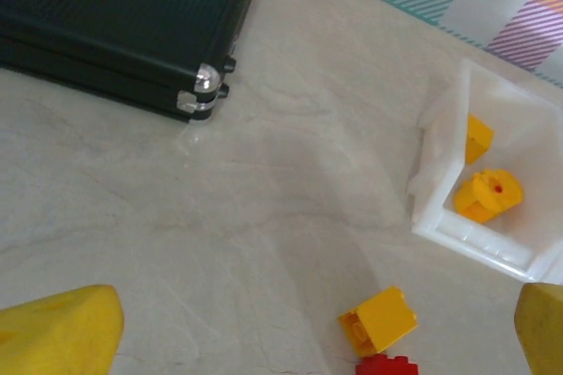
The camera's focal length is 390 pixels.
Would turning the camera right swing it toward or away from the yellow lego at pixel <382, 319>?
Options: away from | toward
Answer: toward
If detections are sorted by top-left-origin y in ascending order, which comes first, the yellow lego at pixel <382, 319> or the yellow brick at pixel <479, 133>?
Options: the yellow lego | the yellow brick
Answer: the yellow brick
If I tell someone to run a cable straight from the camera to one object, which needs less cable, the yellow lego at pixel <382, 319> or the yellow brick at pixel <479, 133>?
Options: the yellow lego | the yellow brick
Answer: the yellow lego
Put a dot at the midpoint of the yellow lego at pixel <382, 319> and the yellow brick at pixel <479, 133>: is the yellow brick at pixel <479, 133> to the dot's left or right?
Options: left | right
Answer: right
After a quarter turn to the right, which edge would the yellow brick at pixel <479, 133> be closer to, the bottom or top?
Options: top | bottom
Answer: bottom
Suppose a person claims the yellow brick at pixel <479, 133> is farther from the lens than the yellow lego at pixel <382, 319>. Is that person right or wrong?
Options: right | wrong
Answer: right
